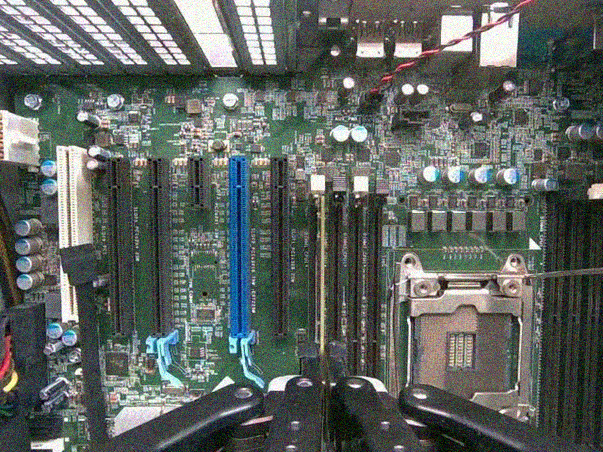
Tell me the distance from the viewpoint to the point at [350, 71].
189 mm.

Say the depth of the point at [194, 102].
189 mm.

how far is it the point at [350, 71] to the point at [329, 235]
85 mm.

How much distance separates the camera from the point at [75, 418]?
198 mm.

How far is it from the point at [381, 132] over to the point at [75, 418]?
223 mm.

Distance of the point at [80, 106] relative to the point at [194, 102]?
59 mm.

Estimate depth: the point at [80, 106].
189 mm.

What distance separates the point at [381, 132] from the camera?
191 mm.

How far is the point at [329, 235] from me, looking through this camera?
192 mm.

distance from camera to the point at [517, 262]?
195 mm.

